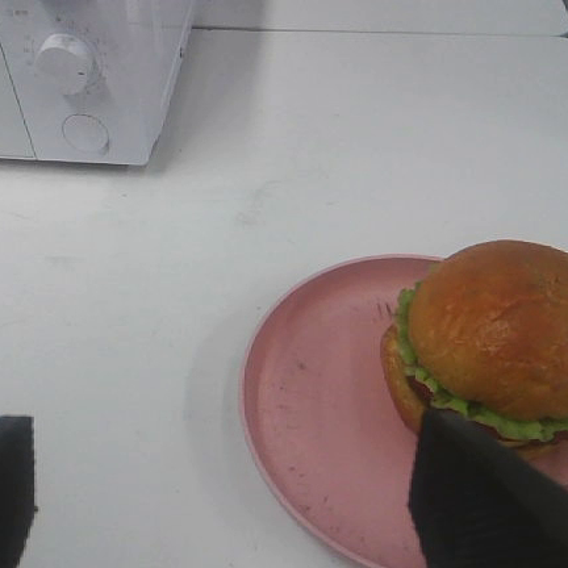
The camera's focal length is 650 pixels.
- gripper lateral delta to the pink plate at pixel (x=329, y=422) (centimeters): right by 6.7
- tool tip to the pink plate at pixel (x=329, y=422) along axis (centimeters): 22.9
